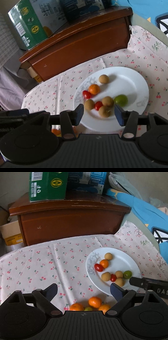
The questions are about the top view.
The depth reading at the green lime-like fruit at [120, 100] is 220 mm.
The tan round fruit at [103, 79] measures 31 mm across.
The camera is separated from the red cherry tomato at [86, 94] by 279 mm.
